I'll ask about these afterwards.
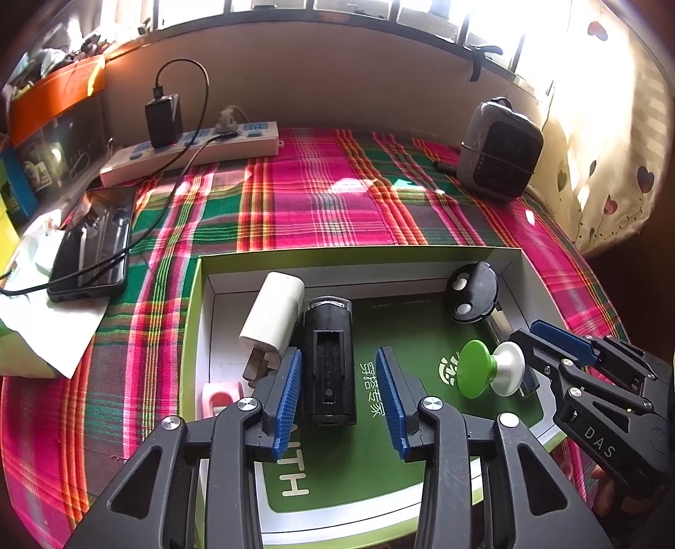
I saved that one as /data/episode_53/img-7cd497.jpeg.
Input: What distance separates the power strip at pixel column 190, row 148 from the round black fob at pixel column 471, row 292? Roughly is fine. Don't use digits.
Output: Thirty-three centimetres
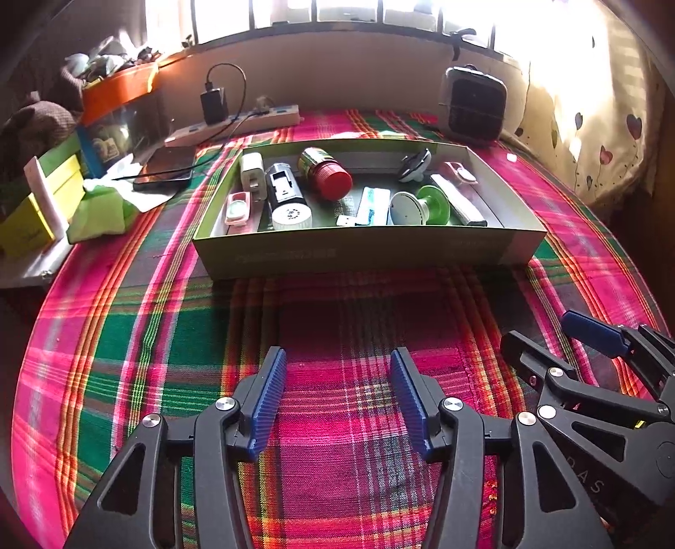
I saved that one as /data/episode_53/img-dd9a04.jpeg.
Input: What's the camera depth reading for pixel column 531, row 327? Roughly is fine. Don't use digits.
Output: Thirteen centimetres
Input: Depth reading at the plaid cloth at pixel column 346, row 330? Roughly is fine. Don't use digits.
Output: Fourteen centimetres
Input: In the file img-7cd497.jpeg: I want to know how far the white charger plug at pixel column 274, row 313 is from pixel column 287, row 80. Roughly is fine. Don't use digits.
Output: Forty-one centimetres
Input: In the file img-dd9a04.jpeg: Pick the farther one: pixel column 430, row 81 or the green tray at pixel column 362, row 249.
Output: Pixel column 430, row 81
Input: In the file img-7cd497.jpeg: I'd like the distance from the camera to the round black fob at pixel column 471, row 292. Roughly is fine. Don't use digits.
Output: Sixteen centimetres
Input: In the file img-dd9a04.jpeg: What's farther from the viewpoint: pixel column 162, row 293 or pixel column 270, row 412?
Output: Pixel column 162, row 293
